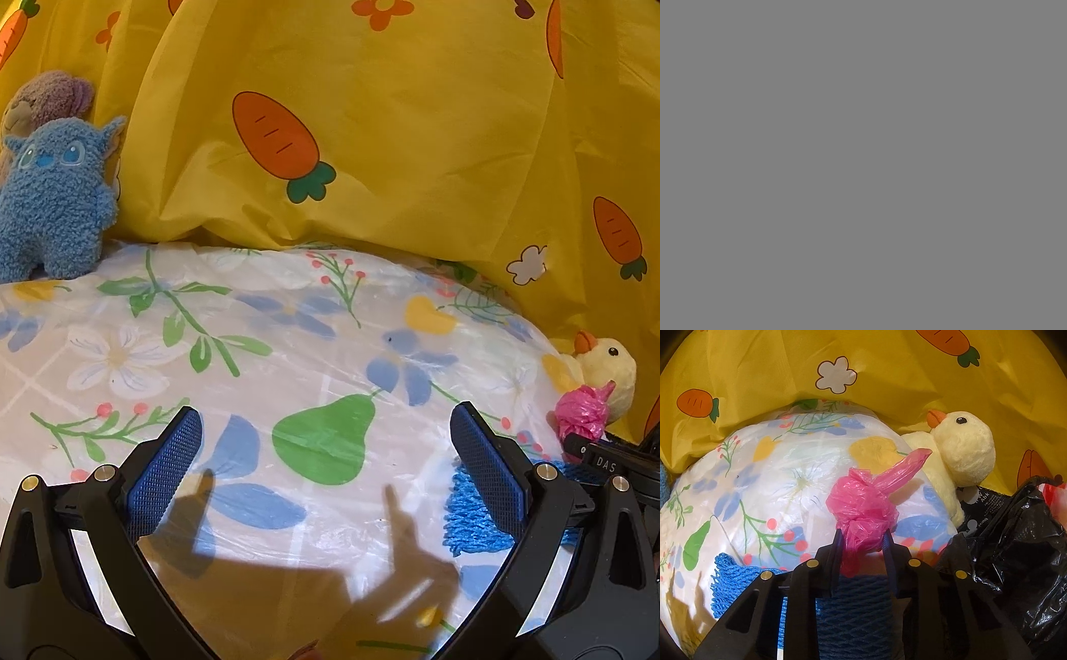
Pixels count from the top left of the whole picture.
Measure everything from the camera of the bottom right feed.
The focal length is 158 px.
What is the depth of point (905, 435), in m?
0.27
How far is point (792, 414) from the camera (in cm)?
25.2
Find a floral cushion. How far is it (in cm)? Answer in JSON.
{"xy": [761, 482], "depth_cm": 17.1}
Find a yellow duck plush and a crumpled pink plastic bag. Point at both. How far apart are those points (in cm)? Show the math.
Yellow duck plush: at (962, 452), depth ≈ 19.5 cm
Crumpled pink plastic bag: at (863, 503), depth ≈ 11.4 cm
Offset in the image plane ≈ 16.6 cm
Depth offset = 19.5 - 11.4 = 8.1 cm
Distance = sqrt(offset in the image plane^2 + depth offset^2) = sqrt(16.6^2 + 8.1^2) = 18.5 cm
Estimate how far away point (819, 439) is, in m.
0.21
